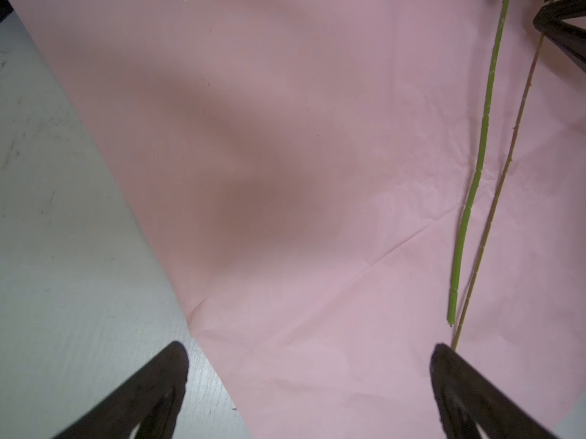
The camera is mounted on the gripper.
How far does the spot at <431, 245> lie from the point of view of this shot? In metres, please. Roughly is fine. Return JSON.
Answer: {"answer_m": 0.22}
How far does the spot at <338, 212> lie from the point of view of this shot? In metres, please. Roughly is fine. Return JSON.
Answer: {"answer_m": 0.20}
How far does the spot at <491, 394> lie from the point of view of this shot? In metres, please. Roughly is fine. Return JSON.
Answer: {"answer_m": 0.06}
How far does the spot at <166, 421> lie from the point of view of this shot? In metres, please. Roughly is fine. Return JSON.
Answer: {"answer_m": 0.08}
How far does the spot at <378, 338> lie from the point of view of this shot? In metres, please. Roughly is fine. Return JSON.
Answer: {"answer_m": 0.21}
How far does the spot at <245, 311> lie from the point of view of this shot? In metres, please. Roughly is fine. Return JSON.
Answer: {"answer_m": 0.18}
